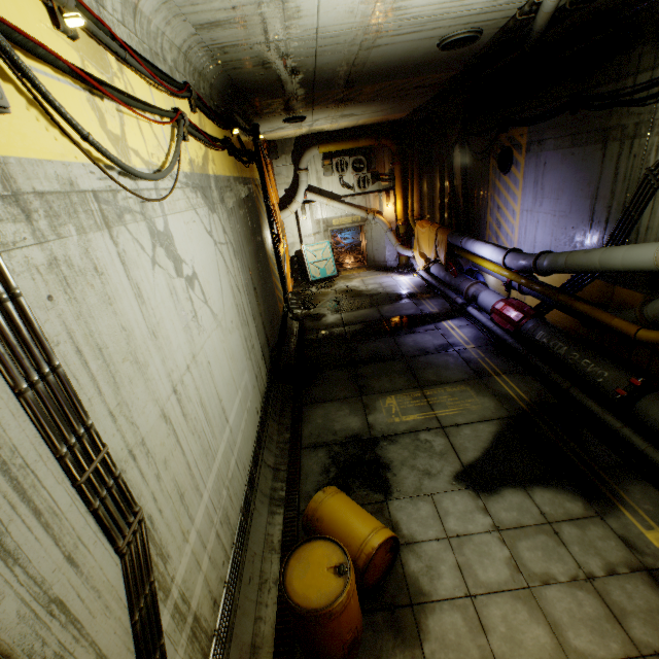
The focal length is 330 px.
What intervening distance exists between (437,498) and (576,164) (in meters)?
8.41

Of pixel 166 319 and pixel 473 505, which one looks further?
pixel 473 505

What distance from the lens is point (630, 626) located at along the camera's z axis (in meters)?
3.71

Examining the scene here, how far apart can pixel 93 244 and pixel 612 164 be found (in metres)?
9.54

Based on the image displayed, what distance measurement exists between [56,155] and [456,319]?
36.7ft

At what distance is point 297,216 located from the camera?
17812mm

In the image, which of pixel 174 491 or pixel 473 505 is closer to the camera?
pixel 174 491

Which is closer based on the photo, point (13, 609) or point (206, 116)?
point (13, 609)

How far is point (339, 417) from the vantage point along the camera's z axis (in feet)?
25.1

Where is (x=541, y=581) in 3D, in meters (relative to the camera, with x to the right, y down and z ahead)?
(2.70, 3.22, 4.21)

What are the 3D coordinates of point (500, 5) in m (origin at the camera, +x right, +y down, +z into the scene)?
(2.77, -5.24, 5.33)

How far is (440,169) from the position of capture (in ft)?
51.4

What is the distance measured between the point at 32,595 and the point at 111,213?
101 inches

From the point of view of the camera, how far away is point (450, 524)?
503 centimetres

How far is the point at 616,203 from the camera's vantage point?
7109mm

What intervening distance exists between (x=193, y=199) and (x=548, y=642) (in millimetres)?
6991

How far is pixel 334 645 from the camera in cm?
349

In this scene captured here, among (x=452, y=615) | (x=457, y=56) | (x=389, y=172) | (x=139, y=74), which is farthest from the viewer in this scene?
(x=389, y=172)

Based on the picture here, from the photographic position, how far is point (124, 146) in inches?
122

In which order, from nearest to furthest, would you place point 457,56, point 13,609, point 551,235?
point 13,609
point 457,56
point 551,235

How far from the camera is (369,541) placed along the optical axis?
4191mm

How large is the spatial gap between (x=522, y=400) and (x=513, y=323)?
296 centimetres

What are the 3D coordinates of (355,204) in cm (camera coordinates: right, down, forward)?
(139, -663, 1745)
